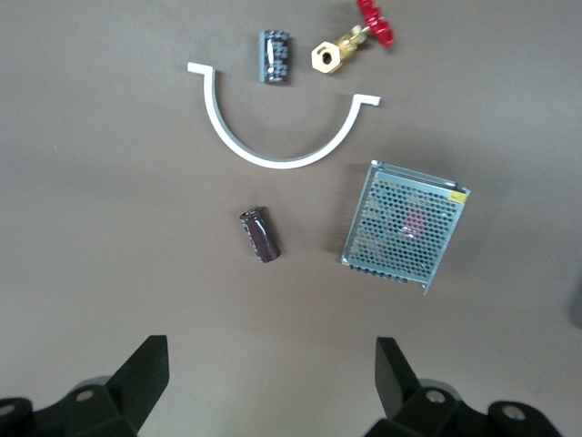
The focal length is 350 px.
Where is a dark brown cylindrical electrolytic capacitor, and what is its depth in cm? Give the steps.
Location: (267, 250)
Edges: (251, 209), (269, 262)
Size in pixels = sqrt((269 - 251)^2 + (262 - 209)^2) = 56 px
Actual size ≈ 6.6 cm
Distance from the camera = focal length * actual size / size in pixels = 350 * 6.6 / 56 = 41.2 cm
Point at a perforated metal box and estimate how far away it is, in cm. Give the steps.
Location: (409, 209)
Edges: (385, 277), (422, 173)
Size in pixels = sqrt((422 - 385)^2 + (277 - 173)^2) = 110 px
Actual size ≈ 12.5 cm
Distance from the camera = focal length * actual size / size in pixels = 350 * 12.5 / 110 = 39.8 cm
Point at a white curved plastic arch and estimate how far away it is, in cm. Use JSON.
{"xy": [360, 99], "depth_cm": 35.4}
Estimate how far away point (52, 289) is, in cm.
48.0
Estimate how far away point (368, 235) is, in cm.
38.7
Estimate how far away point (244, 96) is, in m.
0.38
